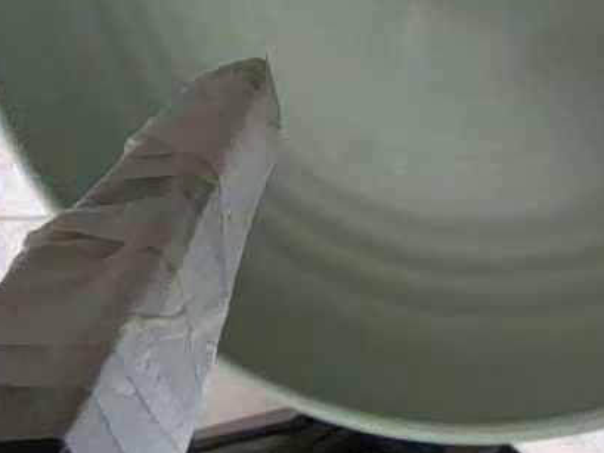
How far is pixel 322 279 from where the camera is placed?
6.01 inches

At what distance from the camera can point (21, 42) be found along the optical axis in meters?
0.181

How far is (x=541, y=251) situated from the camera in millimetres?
135

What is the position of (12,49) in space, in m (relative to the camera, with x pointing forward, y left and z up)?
(0.181, 0.048, 0.031)

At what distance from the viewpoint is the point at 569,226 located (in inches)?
5.24

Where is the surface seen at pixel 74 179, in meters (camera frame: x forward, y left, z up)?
(0.178, 0.037, 0.009)

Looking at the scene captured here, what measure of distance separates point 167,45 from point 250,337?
54 millimetres

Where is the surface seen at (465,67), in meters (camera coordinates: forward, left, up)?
(0.139, -0.024, 0.023)

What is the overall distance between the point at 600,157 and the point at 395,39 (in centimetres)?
3.7

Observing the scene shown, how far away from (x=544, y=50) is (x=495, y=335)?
0.041 metres

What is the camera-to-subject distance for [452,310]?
141mm

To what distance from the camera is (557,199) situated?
0.134 m

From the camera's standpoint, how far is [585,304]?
0.128 m

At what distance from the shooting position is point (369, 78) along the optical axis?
0.491ft

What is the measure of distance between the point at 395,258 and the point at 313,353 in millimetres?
18

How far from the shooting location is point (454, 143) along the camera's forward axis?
0.468 ft

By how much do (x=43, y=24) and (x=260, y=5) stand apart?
42 millimetres
